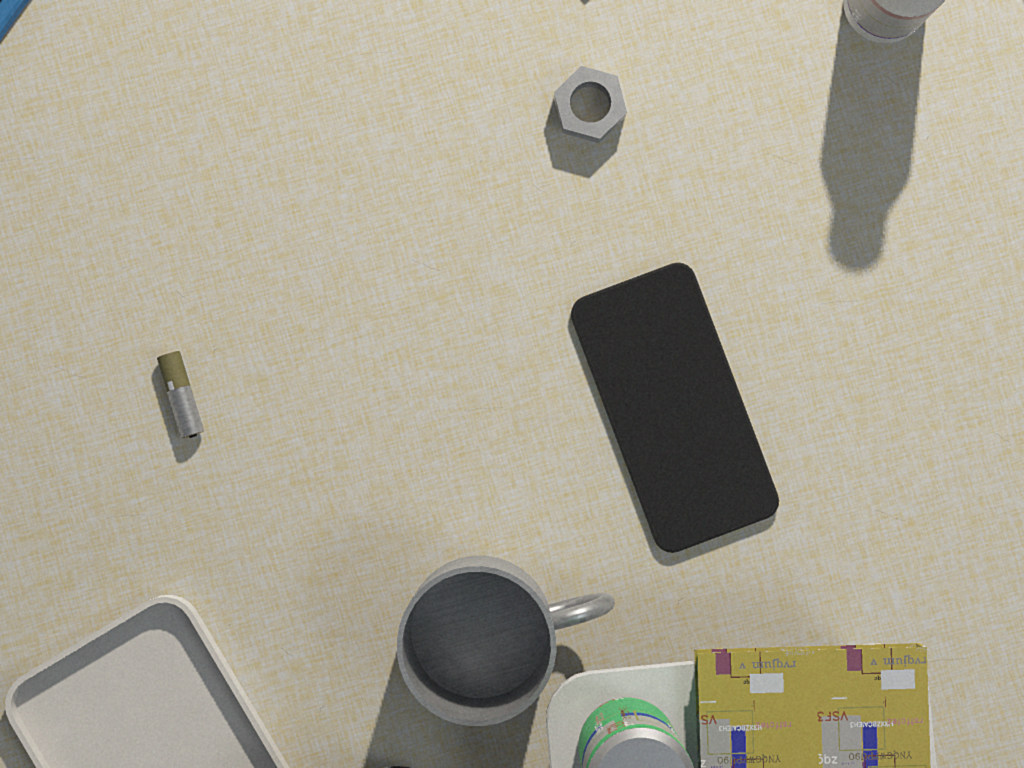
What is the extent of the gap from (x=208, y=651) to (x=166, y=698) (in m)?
0.04

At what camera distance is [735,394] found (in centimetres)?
128.5

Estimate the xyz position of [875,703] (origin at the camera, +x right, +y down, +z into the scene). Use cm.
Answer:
(19.3, 17.0, 115.8)

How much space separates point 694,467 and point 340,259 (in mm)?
243

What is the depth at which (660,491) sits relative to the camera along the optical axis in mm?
1284

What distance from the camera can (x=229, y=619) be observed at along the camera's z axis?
1.29m

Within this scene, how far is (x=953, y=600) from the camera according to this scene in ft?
4.23

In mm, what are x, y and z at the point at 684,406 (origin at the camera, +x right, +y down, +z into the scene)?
(102, 13, 1285)

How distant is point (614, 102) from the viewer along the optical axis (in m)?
1.28

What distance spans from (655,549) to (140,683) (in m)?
0.31

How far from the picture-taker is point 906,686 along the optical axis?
115.9cm

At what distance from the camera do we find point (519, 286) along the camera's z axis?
1.29 metres

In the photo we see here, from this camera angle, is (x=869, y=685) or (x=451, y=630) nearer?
(x=869, y=685)

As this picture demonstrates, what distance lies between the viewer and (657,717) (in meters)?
1.11

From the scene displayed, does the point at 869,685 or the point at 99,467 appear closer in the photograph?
the point at 869,685

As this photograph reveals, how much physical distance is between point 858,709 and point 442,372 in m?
0.32
